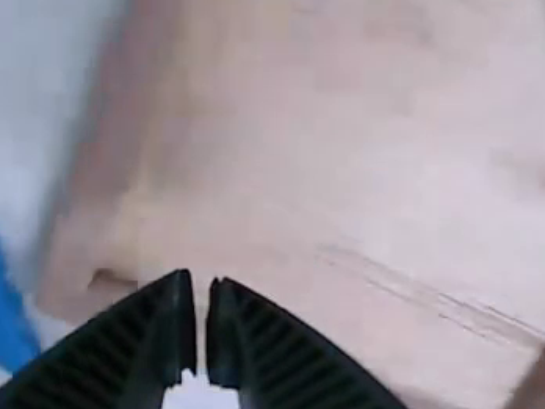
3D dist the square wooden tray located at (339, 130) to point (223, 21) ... 3.2 centimeters.
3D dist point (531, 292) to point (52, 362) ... 10.6 centimeters.
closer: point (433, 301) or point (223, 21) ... Point (223, 21).
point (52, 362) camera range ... 10.1 centimeters.
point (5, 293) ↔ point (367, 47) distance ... 9.1 centimeters.
